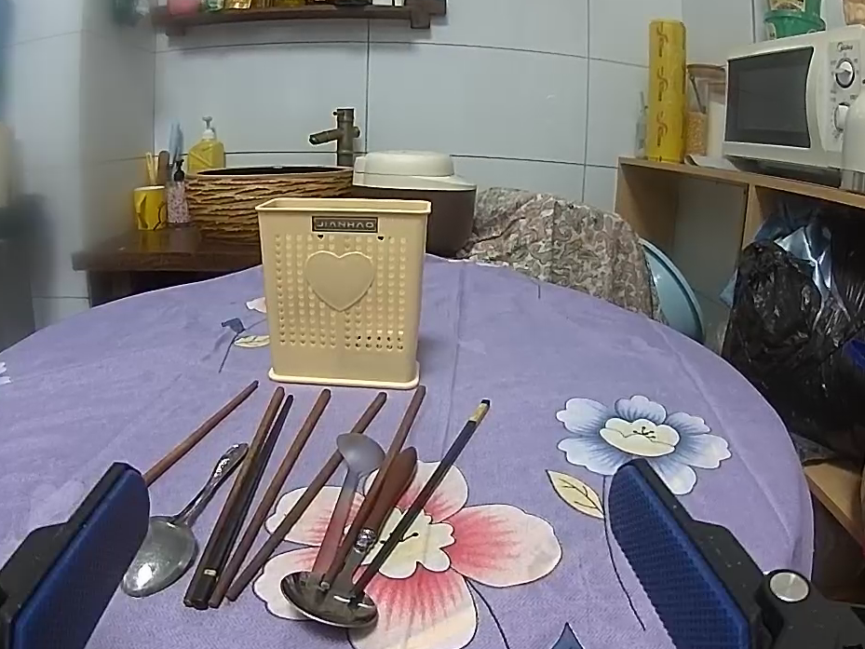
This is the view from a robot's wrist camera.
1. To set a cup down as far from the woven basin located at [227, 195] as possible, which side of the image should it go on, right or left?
right
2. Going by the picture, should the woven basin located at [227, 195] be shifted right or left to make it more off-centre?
left
